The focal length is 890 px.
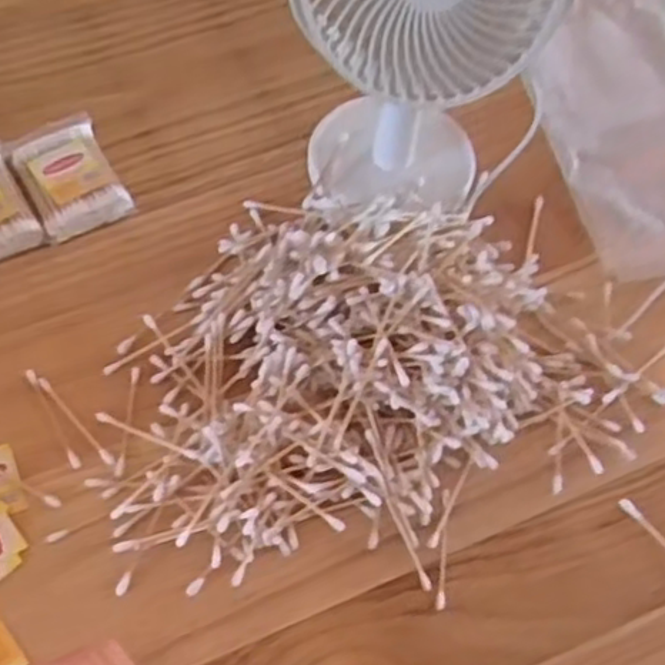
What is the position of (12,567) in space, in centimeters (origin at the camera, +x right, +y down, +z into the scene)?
(-17.3, 12.6, 46.7)

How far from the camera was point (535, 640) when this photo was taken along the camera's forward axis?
46.4 centimetres

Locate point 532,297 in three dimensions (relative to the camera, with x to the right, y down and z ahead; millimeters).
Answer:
(117, -19, 523)

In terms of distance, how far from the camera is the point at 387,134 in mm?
612

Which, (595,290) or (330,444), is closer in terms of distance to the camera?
(330,444)

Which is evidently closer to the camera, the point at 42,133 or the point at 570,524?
the point at 570,524

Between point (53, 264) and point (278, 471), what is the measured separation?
0.20 m

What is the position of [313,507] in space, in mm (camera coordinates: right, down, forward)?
(-11, 97, 482)

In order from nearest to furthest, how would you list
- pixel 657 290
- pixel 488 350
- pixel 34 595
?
1. pixel 34 595
2. pixel 488 350
3. pixel 657 290

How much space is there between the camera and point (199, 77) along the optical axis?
66.2cm

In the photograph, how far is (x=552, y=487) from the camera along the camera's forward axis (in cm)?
52.1

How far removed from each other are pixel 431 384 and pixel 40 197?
0.921ft

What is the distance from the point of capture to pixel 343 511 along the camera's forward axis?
0.50m

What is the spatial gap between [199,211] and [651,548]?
1.175 feet

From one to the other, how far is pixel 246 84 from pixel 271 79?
0.02 meters

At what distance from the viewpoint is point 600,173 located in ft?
2.18

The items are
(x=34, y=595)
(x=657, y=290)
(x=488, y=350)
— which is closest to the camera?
(x=34, y=595)

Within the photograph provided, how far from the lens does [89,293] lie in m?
0.56

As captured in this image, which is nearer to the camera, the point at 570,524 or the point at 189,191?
the point at 570,524

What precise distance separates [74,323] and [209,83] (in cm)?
21.7

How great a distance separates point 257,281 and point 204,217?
3.54 inches

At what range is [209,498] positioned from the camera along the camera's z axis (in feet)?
1.58

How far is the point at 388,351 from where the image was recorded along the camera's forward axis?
1.655 feet
